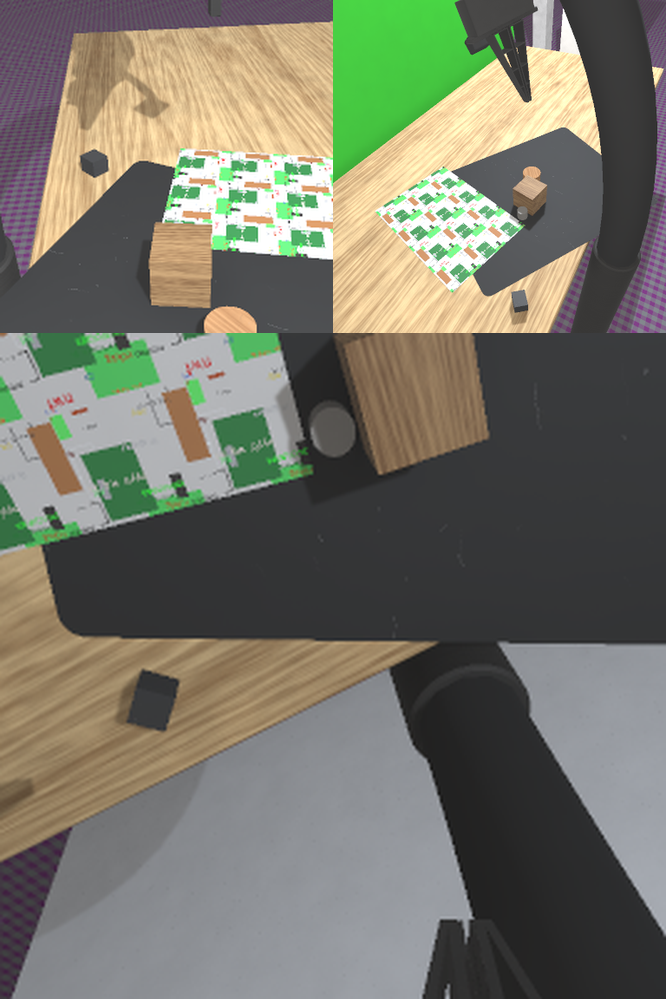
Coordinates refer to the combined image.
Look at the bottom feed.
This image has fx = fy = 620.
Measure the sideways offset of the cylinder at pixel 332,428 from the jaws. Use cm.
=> Left: 4.4 centimeters
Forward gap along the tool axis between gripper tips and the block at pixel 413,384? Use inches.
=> Approx. 9.3 inches
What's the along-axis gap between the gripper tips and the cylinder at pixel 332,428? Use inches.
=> Approx. 10.6 inches
